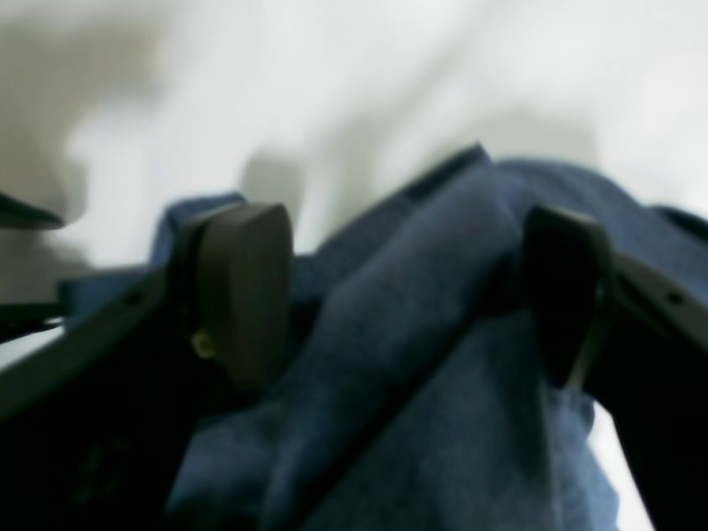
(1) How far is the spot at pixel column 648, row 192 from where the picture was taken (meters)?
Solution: around 0.214 m
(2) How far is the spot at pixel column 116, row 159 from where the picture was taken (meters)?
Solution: around 0.196 m
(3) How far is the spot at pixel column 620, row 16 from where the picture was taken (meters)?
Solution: around 0.217 m
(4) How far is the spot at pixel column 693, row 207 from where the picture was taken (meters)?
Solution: around 0.215 m
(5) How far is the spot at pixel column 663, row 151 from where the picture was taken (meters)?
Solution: around 0.215 m
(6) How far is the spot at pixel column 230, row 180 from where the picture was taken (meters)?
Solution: around 0.199 m
